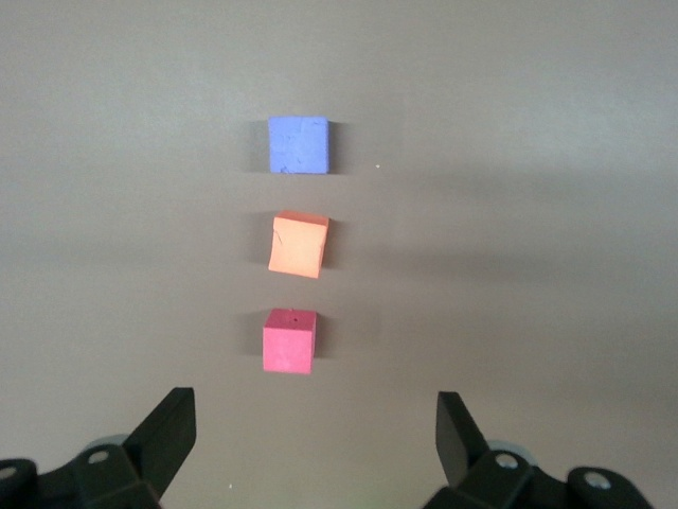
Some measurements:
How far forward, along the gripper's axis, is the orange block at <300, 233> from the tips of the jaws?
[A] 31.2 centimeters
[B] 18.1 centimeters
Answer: [A] 31.2 centimeters
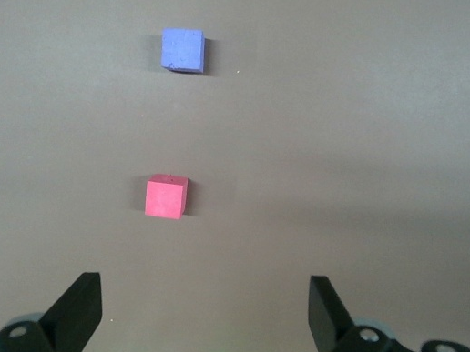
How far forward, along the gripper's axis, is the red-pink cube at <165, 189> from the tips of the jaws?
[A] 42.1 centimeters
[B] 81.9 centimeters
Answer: [A] 42.1 centimeters
